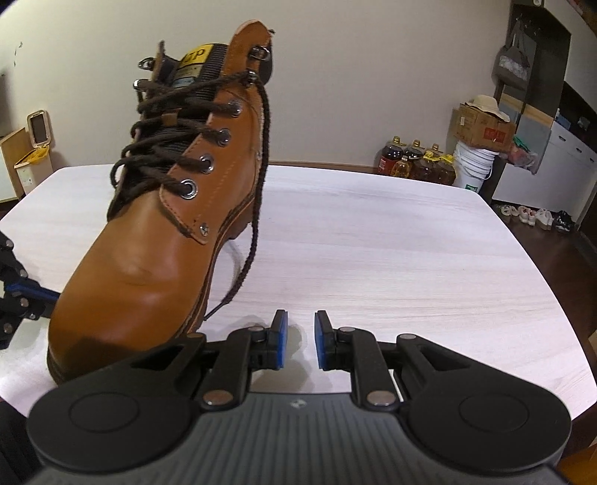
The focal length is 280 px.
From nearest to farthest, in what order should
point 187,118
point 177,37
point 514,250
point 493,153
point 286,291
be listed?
1. point 187,118
2. point 286,291
3. point 514,250
4. point 177,37
5. point 493,153

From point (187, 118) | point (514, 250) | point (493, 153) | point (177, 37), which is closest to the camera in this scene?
point (187, 118)

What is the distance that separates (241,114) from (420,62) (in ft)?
6.530

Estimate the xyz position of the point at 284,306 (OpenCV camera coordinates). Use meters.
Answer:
(-0.012, 0.037, 0.198)

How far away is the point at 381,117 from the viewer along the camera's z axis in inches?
68.23

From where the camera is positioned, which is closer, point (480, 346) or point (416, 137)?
point (480, 346)

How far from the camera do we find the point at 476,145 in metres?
1.571

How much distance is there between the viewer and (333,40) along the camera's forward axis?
133.9 cm

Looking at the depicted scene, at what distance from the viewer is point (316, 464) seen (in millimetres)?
33

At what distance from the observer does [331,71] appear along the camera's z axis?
4.858ft

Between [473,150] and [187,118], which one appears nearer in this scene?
[187,118]

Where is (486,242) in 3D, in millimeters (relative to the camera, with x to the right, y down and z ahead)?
(224, -15, 280)

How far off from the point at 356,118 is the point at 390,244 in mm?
1758

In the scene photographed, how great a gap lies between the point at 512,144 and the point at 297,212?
2.244 meters

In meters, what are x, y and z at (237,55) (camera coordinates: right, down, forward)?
(-0.039, -0.126, 0.138)

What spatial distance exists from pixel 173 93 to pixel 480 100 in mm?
2190

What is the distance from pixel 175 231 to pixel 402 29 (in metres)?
2.002

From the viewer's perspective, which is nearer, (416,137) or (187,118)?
(187,118)

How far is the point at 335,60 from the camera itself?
1435 millimetres

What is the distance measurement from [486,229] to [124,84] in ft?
6.629

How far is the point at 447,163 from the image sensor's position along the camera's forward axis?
167.1 cm

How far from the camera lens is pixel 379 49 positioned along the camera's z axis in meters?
1.388

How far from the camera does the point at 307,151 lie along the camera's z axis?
73.32 inches
